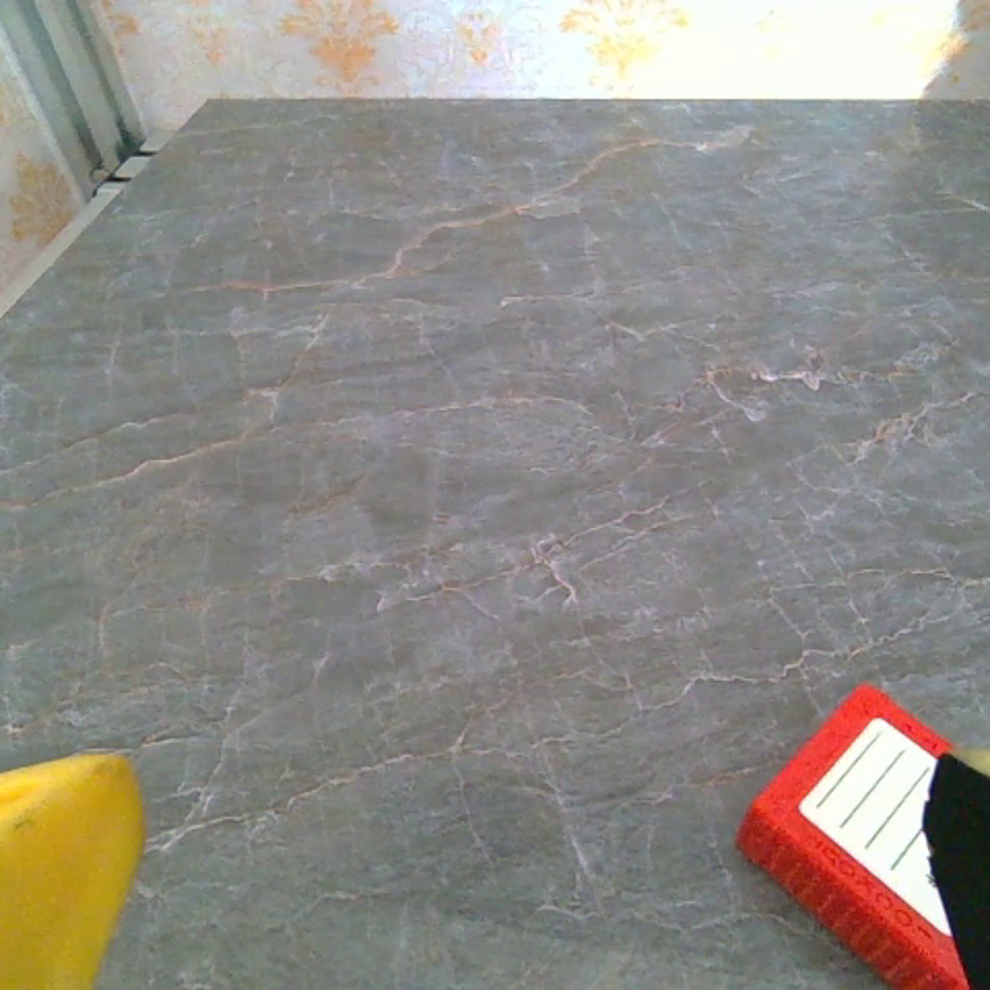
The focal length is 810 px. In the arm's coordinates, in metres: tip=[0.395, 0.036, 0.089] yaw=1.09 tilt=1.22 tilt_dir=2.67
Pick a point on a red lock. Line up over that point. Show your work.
Red lock: at (848, 830)
Going straight down, the gripper lands at: (534, 974)
Error right in the image ≈ 0.057 m
Error up in the image ≈ 0.017 m
Image right, in the arm's axes = (cos(yaw), sin(yaw)) = (cos(1.09), sin(1.09)) = (0.462, 0.887)
Image up, in the arm's axes = (-sin(yaw), cos(yaw)) = (-0.887, 0.462)
Move = error right × image right + error up × image up = 0.057 × (0.462, 0.887) + 0.017 × (-0.887, 0.462) = (0.011, 0.058) m
Target = tip + move = (0.395, 0.036) + (0.011, 0.058) = (0.406, 0.094) m
Distance to move = √(0.011² + 0.058²) = 0.059 m
Lined up to begin with (within 0.02 m)? 0.059 ≥ 0.02, so no
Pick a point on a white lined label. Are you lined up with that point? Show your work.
White lined label: at (873, 795)
Going straight down, the gripper lands at: (534, 974)
Error right in the image ≈ 0.063 m
Error up in the image ≈ 0.024 m
Image right, in the arm's axes = (cos(yaw), sin(yaw)) = (cos(1.09), sin(1.09)) = (0.462, 0.887)
Image up, in the arm's axes = (-sin(yaw), cos(yaw)) = (-0.887, 0.462)
Move = error right × image right + error up × image up = 0.063 × (0.462, 0.887) + 0.024 × (-0.887, 0.462) = (0.008, 0.067) m
Target = tip + move = (0.395, 0.036) + (0.008, 0.067) = (0.403, 0.103) m
Distance to move = √(0.008² + 0.067²) = 0.067 m
Lined up (within 0.02 m)? 0.067 ≥ 0.02, so no
